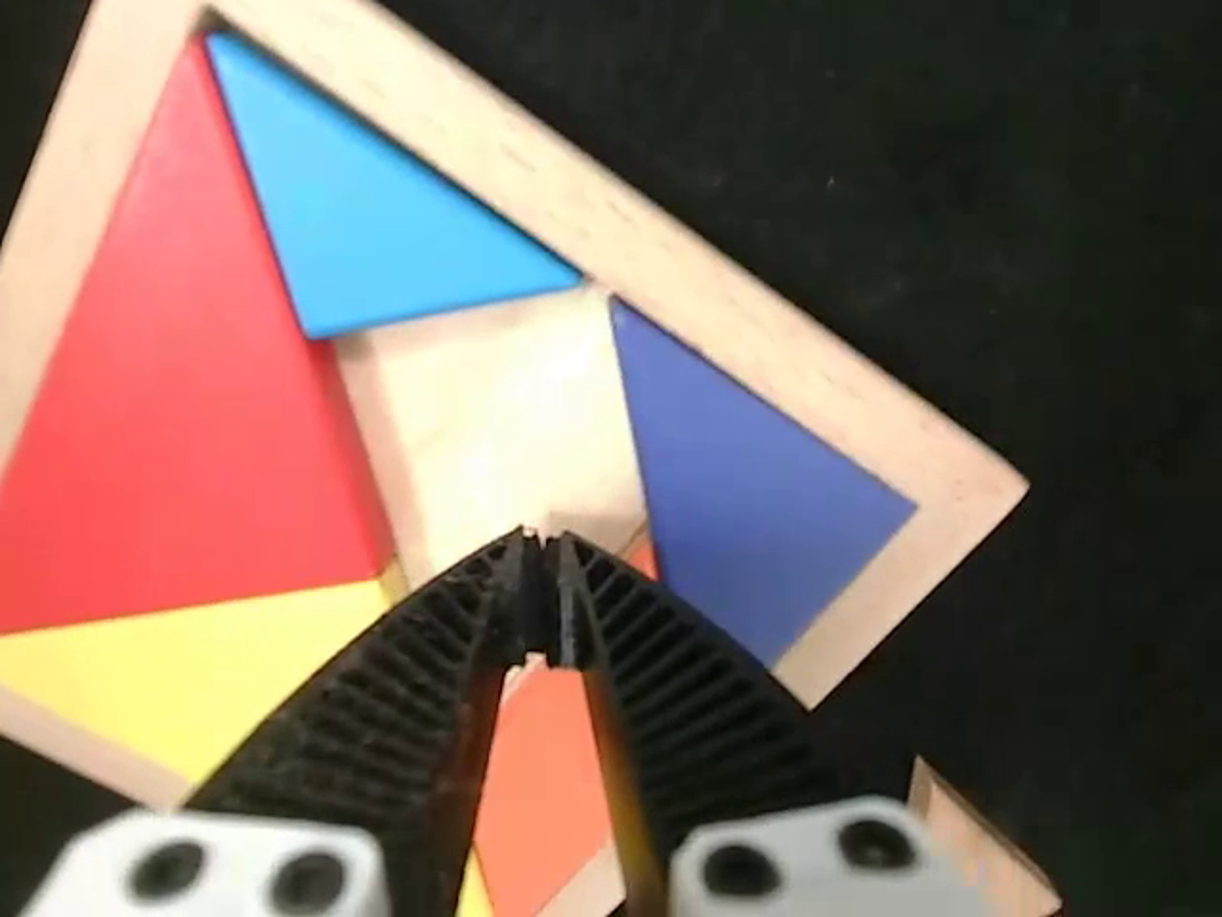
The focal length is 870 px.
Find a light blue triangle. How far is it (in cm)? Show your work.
Pixel: (365, 220)
Edges: (294, 308), (403, 151)
Span in pixels = √((403 − 294)² + (308 − 151)²) = 191 px
Actual span ≈ 2.2 cm
Depth = focal length × actual span ÷ span in pixels = 870 × 2.2 ÷ 191 = 10.0 cm
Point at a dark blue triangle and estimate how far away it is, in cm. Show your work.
Pixel: (745, 476)
Edges: (657, 558), (765, 403)
Span in pixels = √((765 − 657)² + (558 − 403)²) = 189 px
Actual span ≈ 2.5 cm
Depth = focal length × actual span ÷ span in pixels = 870 × 2.5 ÷ 189 = 11.5 cm
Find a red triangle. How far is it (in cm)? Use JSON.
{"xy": [174, 404], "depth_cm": 10.5}
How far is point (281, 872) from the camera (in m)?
0.072
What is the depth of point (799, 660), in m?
0.120
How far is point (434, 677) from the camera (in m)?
0.098
